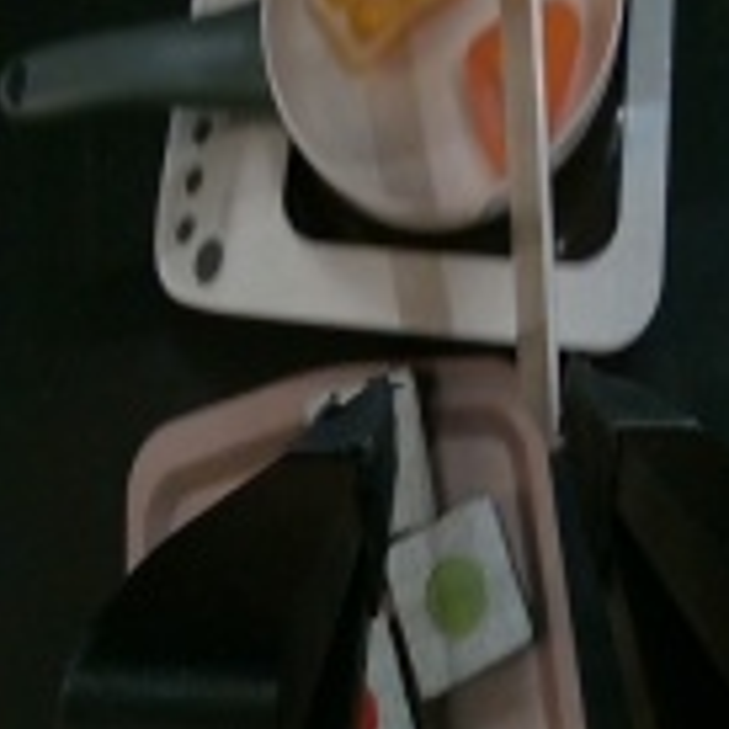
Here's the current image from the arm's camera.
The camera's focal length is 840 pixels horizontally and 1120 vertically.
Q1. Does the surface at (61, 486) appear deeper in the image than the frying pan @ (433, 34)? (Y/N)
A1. Y

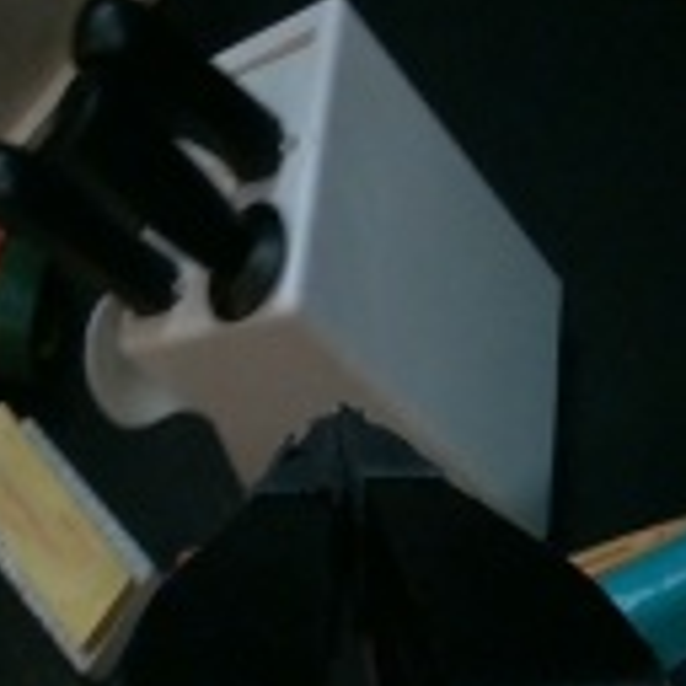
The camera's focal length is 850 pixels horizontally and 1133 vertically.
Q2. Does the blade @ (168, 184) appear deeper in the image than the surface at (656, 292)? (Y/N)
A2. N

